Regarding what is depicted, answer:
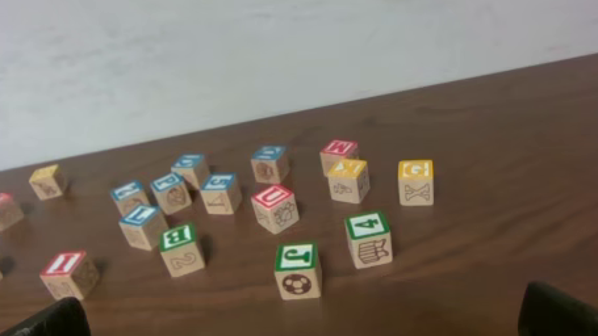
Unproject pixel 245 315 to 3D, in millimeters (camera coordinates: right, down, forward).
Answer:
(-40, 110, 316)

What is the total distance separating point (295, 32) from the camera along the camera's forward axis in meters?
0.574

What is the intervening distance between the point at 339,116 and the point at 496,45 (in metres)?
0.243

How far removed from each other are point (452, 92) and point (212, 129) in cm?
34.2

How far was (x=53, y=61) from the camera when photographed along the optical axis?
1.869ft

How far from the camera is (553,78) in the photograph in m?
0.569

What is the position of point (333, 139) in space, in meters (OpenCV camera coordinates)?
(0.042, -0.035, 0.532)

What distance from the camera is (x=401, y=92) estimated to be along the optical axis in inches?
24.34

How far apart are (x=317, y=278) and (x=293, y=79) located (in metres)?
0.359

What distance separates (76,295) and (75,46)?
1.171ft

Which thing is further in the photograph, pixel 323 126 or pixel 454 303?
pixel 323 126

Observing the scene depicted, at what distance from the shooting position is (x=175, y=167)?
0.476m

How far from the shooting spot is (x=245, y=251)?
0.378 meters

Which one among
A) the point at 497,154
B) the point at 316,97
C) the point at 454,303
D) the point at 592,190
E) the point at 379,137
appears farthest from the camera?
the point at 316,97

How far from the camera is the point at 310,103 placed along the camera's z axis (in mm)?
623

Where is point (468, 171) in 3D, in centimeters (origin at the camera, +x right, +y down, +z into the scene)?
(16.7, 0.3, 42.2)

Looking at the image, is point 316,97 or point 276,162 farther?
point 316,97

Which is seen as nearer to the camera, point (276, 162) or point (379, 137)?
point (276, 162)

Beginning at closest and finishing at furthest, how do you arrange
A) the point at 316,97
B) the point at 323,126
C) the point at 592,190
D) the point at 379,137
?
the point at 592,190 < the point at 379,137 < the point at 323,126 < the point at 316,97

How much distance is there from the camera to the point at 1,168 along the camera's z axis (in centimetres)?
64.3

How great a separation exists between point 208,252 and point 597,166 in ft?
1.196

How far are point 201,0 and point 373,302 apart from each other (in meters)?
0.432

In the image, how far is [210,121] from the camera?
2.055 feet
